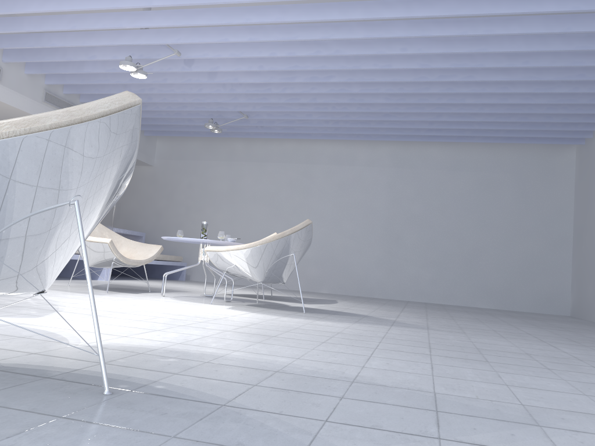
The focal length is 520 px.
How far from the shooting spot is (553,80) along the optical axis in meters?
5.21

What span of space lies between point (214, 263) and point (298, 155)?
15.8 ft

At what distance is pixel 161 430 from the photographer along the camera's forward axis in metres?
1.02

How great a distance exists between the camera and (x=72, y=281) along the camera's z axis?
18.6 feet

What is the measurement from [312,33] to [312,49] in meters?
0.36

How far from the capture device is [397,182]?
8.34 metres

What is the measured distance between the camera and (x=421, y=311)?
5.62 meters

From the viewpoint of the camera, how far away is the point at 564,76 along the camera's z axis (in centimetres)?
517

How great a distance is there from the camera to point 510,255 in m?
7.82

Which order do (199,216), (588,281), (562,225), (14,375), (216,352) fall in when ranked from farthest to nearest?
1. (199,216)
2. (562,225)
3. (588,281)
4. (216,352)
5. (14,375)

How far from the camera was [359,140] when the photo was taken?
856cm

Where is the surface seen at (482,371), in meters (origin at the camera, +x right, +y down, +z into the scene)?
(0.73, 0.59, 2.04)

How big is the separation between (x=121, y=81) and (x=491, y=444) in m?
6.30

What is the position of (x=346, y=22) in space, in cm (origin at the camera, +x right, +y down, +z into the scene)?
(44, -181, 467)

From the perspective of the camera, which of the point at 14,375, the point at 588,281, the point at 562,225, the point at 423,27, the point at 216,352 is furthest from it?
the point at 562,225

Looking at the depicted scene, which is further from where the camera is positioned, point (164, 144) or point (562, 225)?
point (164, 144)

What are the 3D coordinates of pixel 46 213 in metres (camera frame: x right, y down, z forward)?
(-0.61, -0.02, 1.26)

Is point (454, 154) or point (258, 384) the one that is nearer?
point (258, 384)

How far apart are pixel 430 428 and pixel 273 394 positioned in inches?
16.6

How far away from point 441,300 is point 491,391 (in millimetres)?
6554

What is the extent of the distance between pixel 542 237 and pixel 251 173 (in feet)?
15.6

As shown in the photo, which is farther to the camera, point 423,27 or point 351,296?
point 351,296

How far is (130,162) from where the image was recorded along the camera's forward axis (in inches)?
57.4
